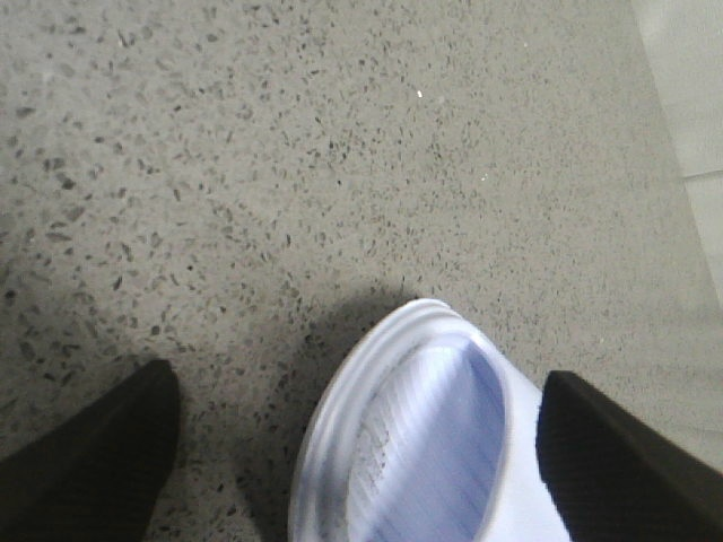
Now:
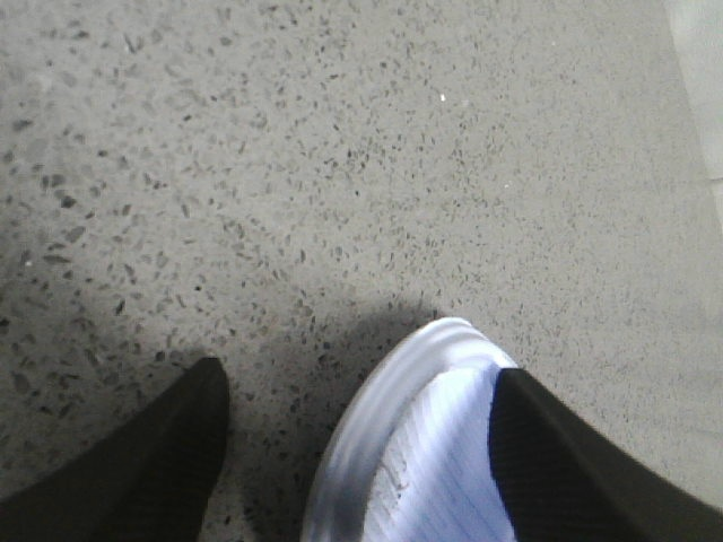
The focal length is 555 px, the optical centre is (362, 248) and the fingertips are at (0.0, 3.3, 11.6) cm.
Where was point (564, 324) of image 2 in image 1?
[542, 313]
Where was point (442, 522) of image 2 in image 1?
[425, 493]
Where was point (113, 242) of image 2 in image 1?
[110, 222]
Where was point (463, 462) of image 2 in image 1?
[444, 436]
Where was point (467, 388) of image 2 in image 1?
[446, 367]
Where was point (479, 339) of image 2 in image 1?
[456, 319]
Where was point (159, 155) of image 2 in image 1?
[152, 142]
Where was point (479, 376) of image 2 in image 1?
[458, 356]
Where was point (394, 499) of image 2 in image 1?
[378, 468]
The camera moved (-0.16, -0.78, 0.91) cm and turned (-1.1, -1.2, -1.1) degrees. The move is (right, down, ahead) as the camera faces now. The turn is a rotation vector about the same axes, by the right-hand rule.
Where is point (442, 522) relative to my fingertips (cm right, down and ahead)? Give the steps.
Match in image 1: (425, 493)
Lens distortion: small
Without the rotation = (425, 493) rotated by (1.1, 1.2, 1.1) degrees = (432, 482)
Parallax in y = 482 - 522 = -40 px
Pixels from centre = 482 - 248 = 234 px
Depth = (focal length · move down - pixels from centre · move ahead) / parallax = (555 · (-0.78) - 234 · 0.91) / (-40) = (-432.9 - 212.94) / (-40) = -645.84 / (-40) = 16.1 cm
Right of the camera = (x - centre x) · depth / focal length = (442 - 362) · 16.1 / 555 = 2.3 cm
Down from the camera = (y - centre y) · depth / focal length = (522 - 248) · 16.1 / 555 = 7.9 cm
Offset = (right, down, depth) - fingertips = (2.3, 7.9, 16.1) - (0.0, 3.3, 11.6) = (2.3, 4.6, 4.5) cm
Between the fingers? no
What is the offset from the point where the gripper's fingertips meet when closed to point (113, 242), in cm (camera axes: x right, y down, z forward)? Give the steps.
Match in image 1: (110, 222)
Lens distortion: small
Without the rotation = (110, 222) rotated by (1.1, 1.2, 1.1) degrees = (124, 207)
Parallax in y = 207 - 242 = -35 px
Pixels from centre = 207 - 248 = -41 px
Depth = (focal length · move down - pixels from centre · move ahead) / parallax = (555 · (-0.78) - (-41) · 0.91) / (-35) = (-432.9 - (-37.31)) / (-35) = -395.59 / (-35) = 11.3 cm
Right of the camera = (x - centre x) · depth / focal length = (113 - 362) · 11.3 / 555 = -5.1 cm
Down from the camera = (y - centre y) · depth / focal length = (242 - 248) · 11.3 / 555 = -0.1 cm
Offset = (right, down, depth) - fingertips = (-5.1, -0.1, 11.3) - (0.0, 3.3, 11.6) = (-5.1, -3.4, -0.3) cm
Between the fingers? no
